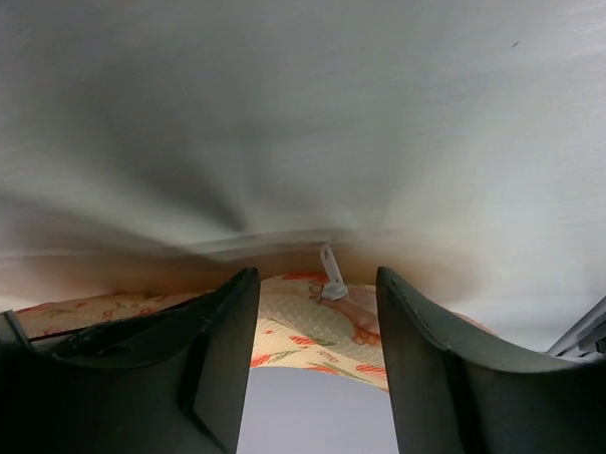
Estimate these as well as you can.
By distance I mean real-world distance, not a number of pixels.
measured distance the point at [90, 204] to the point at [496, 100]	0.126 metres.
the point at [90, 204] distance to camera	0.135 metres.
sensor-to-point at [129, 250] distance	0.182 metres.
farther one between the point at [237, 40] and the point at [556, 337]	The point at [556, 337].
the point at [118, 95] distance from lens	0.081 metres.
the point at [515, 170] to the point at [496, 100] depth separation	0.025 metres.
